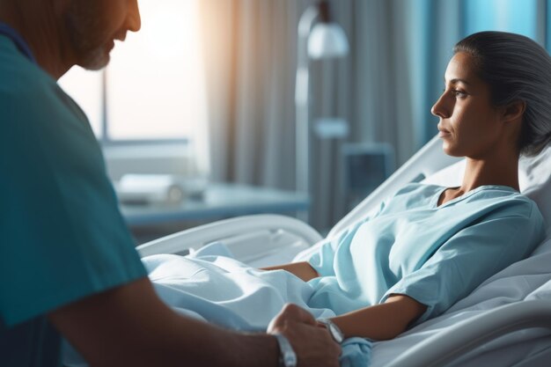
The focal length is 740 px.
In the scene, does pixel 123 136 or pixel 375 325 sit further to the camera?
pixel 123 136

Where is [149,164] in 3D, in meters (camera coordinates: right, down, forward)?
(-0.85, -0.13, 4.96)

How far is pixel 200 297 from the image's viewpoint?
1284mm

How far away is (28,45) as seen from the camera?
1101 millimetres

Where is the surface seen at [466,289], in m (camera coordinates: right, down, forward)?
(0.37, 0.21, 1.45)

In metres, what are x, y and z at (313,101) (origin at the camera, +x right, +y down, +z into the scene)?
(0.28, -0.60, 5.39)

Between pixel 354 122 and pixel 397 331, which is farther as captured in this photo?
pixel 354 122

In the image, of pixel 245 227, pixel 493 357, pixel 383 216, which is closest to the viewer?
pixel 493 357

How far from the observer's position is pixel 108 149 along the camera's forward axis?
195 inches

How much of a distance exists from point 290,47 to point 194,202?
2247mm

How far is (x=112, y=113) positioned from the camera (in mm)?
4926

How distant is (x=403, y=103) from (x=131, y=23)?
444 cm

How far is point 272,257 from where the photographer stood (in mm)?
2131

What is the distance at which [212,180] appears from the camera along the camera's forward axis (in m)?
5.01

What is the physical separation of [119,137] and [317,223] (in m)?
1.55

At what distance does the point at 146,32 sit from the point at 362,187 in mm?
1753

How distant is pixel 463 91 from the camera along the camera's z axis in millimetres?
1639

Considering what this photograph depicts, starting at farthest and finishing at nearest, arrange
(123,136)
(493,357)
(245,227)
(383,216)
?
(123,136) > (245,227) > (383,216) > (493,357)

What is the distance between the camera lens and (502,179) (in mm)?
1666

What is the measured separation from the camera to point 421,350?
1114 millimetres

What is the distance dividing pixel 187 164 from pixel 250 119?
1.77 feet

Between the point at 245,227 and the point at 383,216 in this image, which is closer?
the point at 383,216

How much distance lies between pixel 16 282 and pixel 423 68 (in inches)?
187
